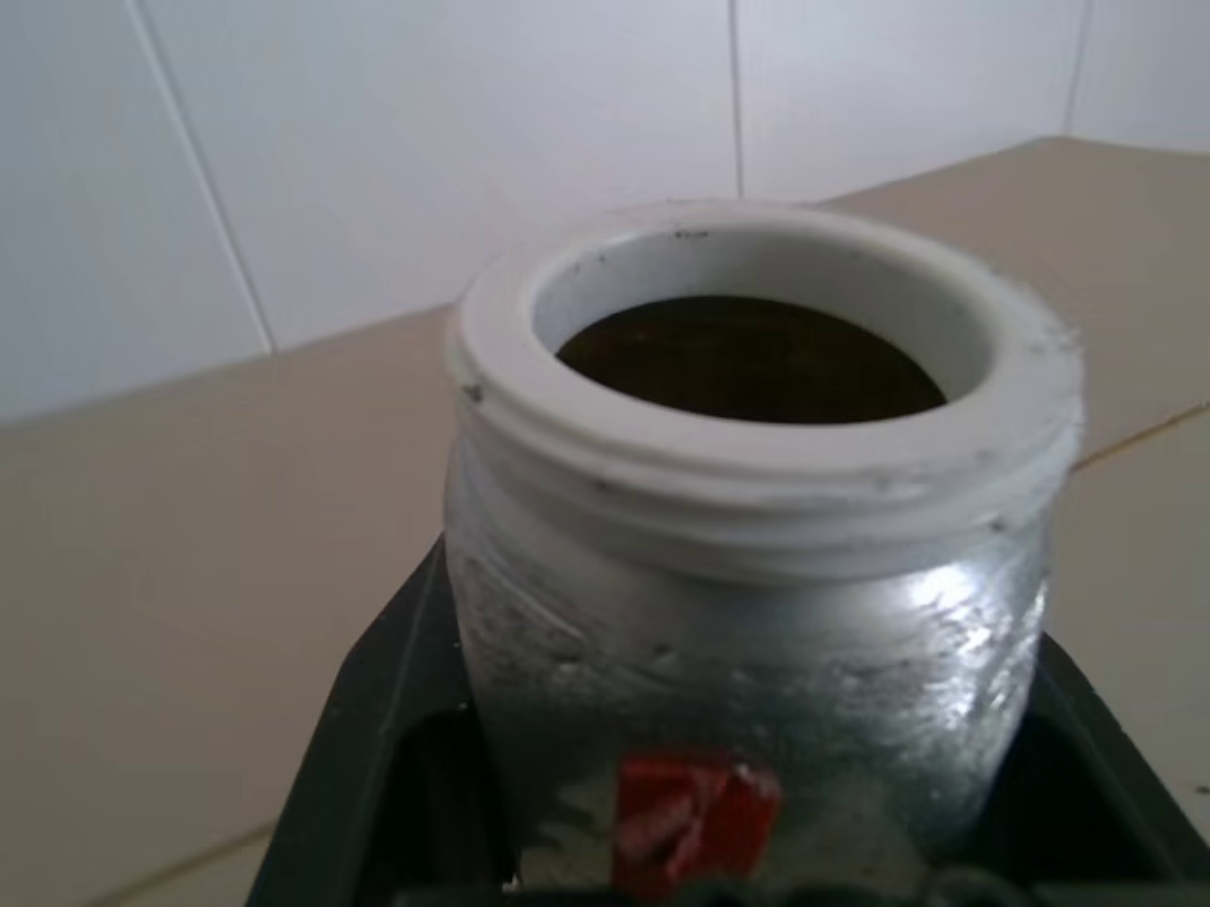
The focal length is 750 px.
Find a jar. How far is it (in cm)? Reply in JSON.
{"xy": [804, 599], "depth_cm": 5.2}
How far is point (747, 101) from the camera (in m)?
0.613
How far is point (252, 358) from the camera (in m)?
0.530
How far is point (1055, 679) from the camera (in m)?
0.065
